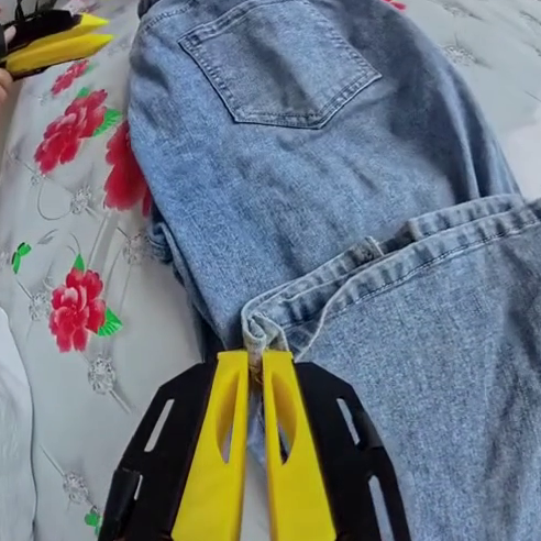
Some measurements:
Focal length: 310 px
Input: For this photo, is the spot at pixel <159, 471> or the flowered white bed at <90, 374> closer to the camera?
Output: the spot at pixel <159, 471>
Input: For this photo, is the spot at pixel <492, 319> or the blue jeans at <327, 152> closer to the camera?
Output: the spot at pixel <492, 319>
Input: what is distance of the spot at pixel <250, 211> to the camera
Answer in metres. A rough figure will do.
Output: about 0.19 metres
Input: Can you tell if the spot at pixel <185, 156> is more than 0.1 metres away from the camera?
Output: yes
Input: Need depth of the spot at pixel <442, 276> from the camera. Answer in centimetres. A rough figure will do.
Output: about 15 centimetres
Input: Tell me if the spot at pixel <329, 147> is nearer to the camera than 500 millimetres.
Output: yes
